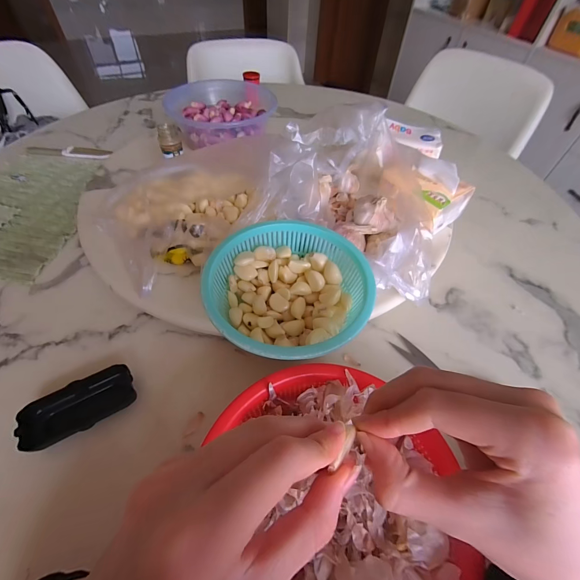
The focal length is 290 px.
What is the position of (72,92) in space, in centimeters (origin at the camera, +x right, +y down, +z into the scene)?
(-74.3, -67.4, 99.7)

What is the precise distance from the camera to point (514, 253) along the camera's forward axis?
1.734 ft

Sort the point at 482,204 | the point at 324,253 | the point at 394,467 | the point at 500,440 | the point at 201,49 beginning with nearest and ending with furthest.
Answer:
the point at 500,440 < the point at 394,467 < the point at 324,253 < the point at 482,204 < the point at 201,49

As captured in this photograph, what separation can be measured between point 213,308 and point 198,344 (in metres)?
0.131

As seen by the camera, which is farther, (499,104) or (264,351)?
(499,104)

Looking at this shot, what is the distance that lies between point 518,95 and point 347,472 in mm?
1227

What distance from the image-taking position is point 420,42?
1683 millimetres

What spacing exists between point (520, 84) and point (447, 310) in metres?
0.898

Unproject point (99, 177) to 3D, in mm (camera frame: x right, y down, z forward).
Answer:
(-367, -217, 563)

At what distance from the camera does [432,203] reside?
447 mm

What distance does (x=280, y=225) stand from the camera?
0.373 m

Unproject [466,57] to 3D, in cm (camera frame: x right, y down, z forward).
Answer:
(55.7, -73.2, 92.0)

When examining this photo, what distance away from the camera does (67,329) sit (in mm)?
401

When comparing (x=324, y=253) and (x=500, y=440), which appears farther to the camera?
(x=324, y=253)

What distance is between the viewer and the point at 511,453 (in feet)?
0.333

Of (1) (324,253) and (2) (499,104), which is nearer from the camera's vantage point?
(1) (324,253)

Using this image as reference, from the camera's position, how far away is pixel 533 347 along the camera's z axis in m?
0.416

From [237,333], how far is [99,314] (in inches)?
10.37

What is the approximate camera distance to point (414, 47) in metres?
1.720

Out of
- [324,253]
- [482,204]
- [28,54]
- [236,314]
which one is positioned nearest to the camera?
[236,314]

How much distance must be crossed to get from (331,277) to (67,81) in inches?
47.62

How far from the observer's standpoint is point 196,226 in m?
0.403

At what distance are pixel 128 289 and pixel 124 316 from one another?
0.042 m
